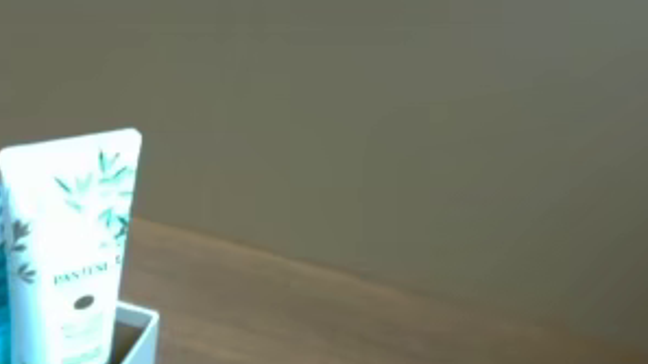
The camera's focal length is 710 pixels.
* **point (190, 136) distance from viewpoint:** 68.2 centimetres
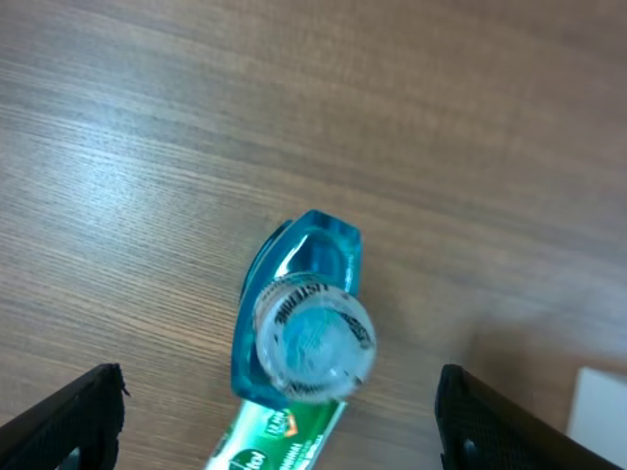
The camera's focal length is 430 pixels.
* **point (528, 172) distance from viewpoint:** 30.9 centimetres
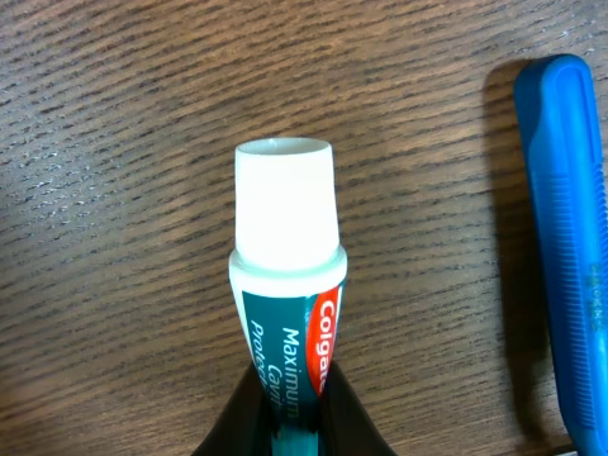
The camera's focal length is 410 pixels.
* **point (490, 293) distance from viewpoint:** 9.5 centimetres
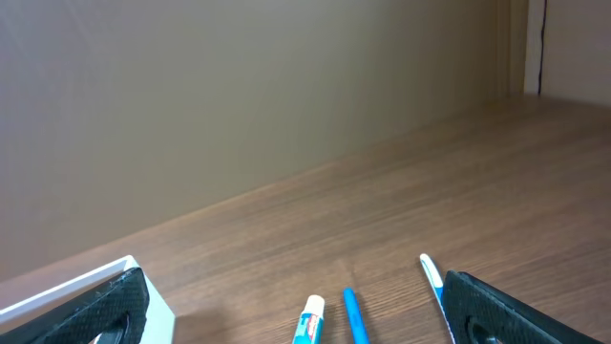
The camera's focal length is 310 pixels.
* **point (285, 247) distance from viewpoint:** 43.2 centimetres
